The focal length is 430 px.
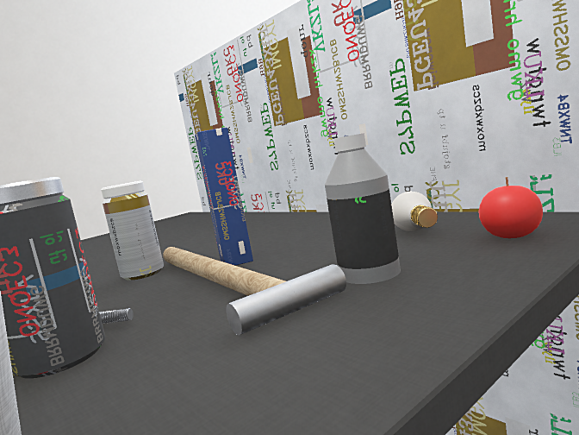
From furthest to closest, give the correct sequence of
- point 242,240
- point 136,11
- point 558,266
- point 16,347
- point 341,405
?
point 136,11
point 242,240
point 558,266
point 16,347
point 341,405

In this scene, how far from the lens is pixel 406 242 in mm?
537

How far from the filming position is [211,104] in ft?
3.863

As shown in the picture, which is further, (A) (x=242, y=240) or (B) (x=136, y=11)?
(B) (x=136, y=11)

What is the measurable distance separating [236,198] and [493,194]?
304 mm

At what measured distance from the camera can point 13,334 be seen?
0.319 meters

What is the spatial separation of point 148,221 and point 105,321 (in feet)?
0.653

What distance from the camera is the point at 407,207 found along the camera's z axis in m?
0.556

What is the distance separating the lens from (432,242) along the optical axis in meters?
0.516

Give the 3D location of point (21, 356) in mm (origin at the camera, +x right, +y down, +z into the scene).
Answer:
(-205, 106, 321)

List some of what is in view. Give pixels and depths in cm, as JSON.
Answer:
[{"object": "bottle", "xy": [361, 214], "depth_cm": 40.1}, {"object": "hammer", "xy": [252, 282], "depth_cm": 40.8}, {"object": "jar", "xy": [132, 230], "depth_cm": 57.1}]

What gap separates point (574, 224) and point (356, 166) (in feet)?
0.902

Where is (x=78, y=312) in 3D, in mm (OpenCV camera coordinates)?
(-170, 76, 339)

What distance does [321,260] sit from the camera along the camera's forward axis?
522 millimetres

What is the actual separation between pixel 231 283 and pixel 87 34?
2.596 meters

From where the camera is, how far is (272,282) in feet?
1.263

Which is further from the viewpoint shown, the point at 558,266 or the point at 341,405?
the point at 558,266

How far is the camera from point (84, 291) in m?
0.348
